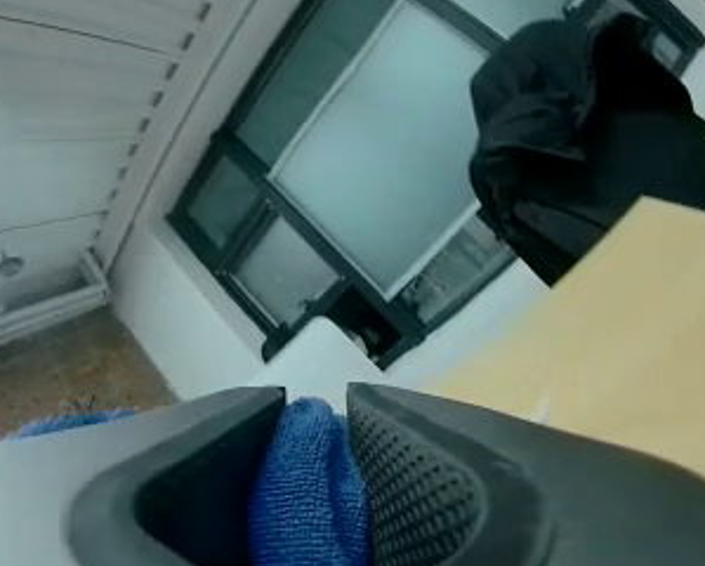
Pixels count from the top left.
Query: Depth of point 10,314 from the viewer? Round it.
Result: 212 centimetres.
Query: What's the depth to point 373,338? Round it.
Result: 278 centimetres.
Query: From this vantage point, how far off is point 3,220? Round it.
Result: 181 centimetres.
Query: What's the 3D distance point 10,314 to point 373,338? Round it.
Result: 289 centimetres.
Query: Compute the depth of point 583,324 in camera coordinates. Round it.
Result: 46 centimetres.
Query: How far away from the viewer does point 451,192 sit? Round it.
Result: 228 centimetres.
